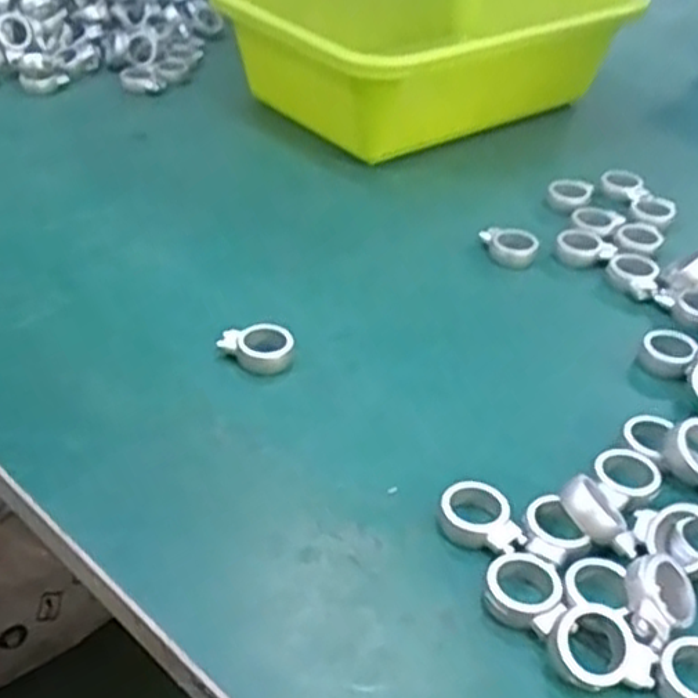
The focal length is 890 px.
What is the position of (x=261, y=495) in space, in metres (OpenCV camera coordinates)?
(-0.034, 0.057, 0.339)

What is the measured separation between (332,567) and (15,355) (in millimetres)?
182

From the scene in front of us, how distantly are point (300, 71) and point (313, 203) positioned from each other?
0.092 metres

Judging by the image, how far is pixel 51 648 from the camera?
978mm

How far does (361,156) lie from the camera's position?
571 millimetres

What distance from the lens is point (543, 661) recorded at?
289 mm

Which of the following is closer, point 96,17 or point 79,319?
point 79,319

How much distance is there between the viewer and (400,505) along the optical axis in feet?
1.122

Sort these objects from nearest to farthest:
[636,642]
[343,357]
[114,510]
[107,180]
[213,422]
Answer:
[636,642] < [114,510] < [213,422] < [343,357] < [107,180]

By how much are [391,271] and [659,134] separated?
28.0 centimetres

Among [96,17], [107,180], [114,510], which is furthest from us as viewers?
[96,17]

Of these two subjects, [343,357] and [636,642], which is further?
[343,357]

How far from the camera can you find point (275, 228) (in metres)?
0.509

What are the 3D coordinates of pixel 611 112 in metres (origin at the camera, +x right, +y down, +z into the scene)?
(0.191, -0.171, 0.667)

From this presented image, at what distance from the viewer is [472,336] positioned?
0.438 metres

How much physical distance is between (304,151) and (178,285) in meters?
0.183

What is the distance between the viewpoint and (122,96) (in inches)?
25.32

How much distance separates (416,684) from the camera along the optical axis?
0.280 m

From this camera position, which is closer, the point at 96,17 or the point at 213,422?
the point at 213,422

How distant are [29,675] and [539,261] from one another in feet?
2.561

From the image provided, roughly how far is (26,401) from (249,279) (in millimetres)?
136

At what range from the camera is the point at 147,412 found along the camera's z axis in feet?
1.222

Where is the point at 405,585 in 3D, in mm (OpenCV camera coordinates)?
(20, 84, 312)
